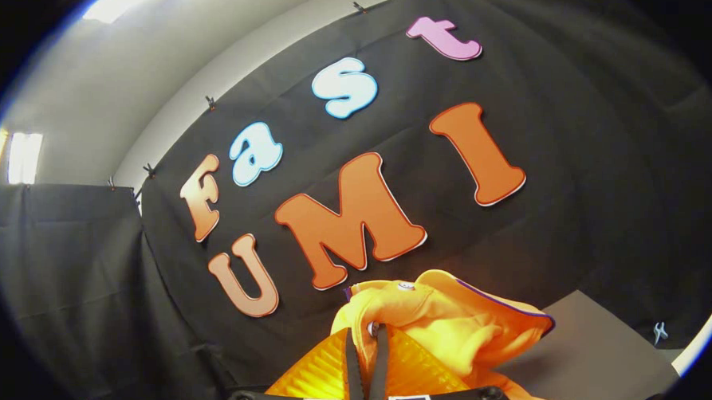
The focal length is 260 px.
| depth of the spot at pixel x=267, y=174 | 89.5 cm |
| the spot at pixel x=422, y=268 z-depth | 63.4 cm |
| estimated depth of the spot at pixel x=412, y=105 | 73.7 cm |
| shallower of the spot at pixel x=459, y=272 and the spot at pixel x=352, y=74 | the spot at pixel x=459, y=272 |
